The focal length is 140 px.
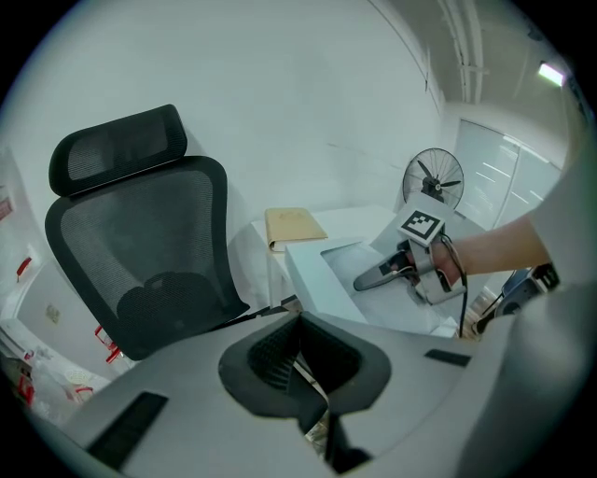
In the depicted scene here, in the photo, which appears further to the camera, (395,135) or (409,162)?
(409,162)

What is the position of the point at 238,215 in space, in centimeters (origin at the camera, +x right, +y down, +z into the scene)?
(-22.7, -9.9, 51.3)

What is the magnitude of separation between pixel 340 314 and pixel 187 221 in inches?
16.03

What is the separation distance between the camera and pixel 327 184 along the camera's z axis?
26.45 inches

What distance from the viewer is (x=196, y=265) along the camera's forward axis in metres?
0.348

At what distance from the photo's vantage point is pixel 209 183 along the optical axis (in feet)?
1.060

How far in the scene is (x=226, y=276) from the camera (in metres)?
0.397

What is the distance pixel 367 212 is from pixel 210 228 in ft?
2.565

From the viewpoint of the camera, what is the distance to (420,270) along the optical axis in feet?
0.569

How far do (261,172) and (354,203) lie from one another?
0.638 metres

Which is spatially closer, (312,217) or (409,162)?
(312,217)

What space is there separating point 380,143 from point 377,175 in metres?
0.218

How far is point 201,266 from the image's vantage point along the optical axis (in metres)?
0.357

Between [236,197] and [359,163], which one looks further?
[359,163]

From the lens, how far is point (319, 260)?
28.2cm

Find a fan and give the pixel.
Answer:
[437, 177]

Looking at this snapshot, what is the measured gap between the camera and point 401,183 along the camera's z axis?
1156 mm

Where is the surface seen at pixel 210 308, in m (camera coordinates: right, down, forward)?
(-0.279, 0.217, 0.384)
